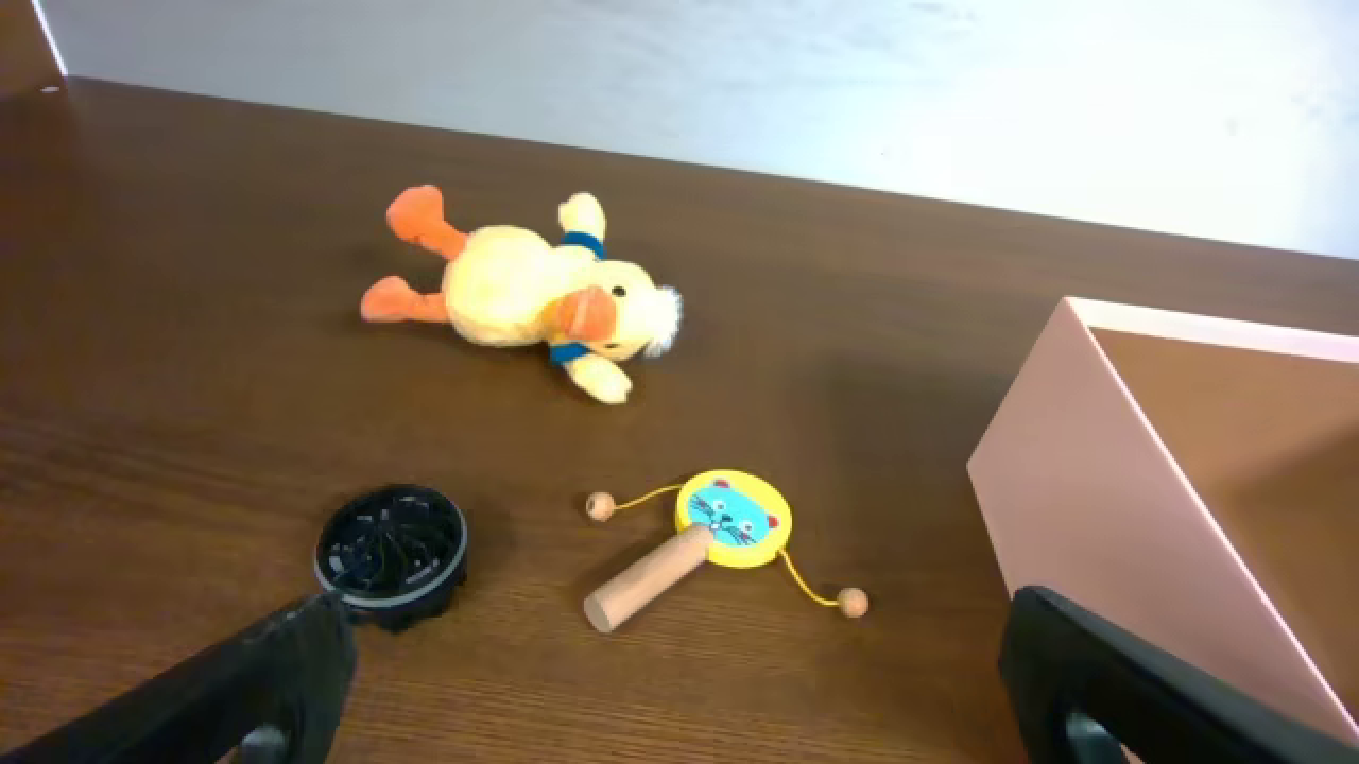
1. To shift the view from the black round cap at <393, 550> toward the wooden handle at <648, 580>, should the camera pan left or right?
Right.
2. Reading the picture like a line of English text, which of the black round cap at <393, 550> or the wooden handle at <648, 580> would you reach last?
The wooden handle.
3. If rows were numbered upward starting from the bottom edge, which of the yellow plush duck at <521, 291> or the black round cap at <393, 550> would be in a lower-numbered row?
The black round cap.
